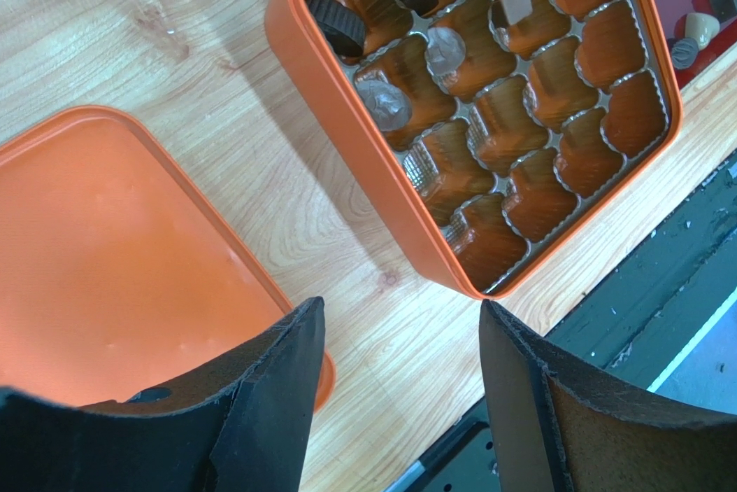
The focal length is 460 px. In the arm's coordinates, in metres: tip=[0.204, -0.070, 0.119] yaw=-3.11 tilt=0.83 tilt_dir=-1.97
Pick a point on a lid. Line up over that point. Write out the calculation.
Lid: at (87, 252)
Where the gripper would land: (317, 264)
Offset right in the picture ≈ -0.106 m
Offset up in the picture ≈ 0.012 m
Picture right, in the arm's axes = (cos(yaw), sin(yaw)) = (cos(-3.11), sin(-3.11)) = (-1.000, -0.032)
Picture up, in the arm's axes = (-sin(yaw), cos(yaw)) = (0.032, -1.000)
Move = offset right · picture right + offset up · picture up = -0.106 · (-1.000, -0.032) + 0.012 · (0.032, -1.000) = (0.106, -0.009) m
Target = tip + move = (0.204, -0.070) + (0.106, -0.009) = (0.310, -0.079) m
Length of the move = √(0.106² + (-0.009)²) = 0.106 m
Already lined up (within 0.02 m)? 0.106 ≥ 0.02, so no
